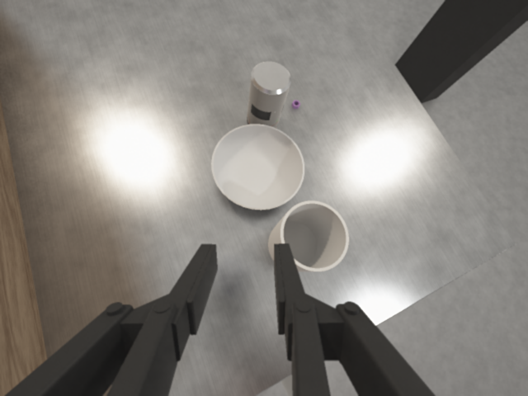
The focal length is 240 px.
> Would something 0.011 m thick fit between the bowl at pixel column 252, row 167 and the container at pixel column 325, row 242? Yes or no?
yes
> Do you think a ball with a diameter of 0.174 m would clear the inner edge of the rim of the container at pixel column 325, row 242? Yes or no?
no
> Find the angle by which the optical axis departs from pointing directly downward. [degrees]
19 degrees
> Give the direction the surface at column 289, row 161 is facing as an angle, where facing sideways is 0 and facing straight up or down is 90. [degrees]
46 degrees
